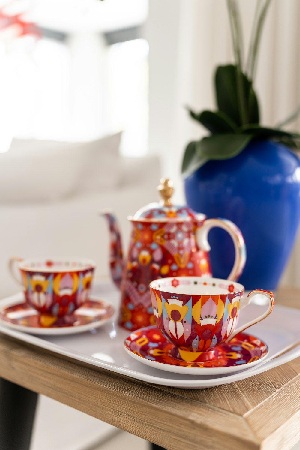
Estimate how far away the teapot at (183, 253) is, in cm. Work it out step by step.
Endpoints: (118, 318), (245, 250)
Actual span ≈ 18.1 cm
Apparent span = √((245 − 118)² + (318 − 250)²) = 144 px
Focal length ≈ 420 px
Depth = focal length × actual span / apparent span = 420 × 18.1 / 144 = 52.8 cm
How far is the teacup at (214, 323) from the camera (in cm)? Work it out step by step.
Endpoints: (152, 306), (273, 306)
Actual span ≈ 10.8 cm
Apparent span = 273 − 152 = 121 px
Depth = focal length × actual span / apparent span = 420 × 10.8 / 121 = 37.5 cm
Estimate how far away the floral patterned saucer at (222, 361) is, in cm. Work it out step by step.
Endpoints: (124, 345), (267, 355)
Actual span ≈ 13.5 cm
Apparent span = √((267 − 124)² + (355 − 345)²) = 143 px
Depth = focal length × actual span / apparent span = 420 × 13.5 / 143 = 39.7 cm
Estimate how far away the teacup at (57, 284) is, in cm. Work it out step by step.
Endpoints: (9, 268), (95, 268)
Actual span ≈ 10.1 cm
Apparent span = 95 − 9 = 86 px
Depth = focal length × actual span / apparent span = 420 × 10.1 / 86 = 49.3 cm
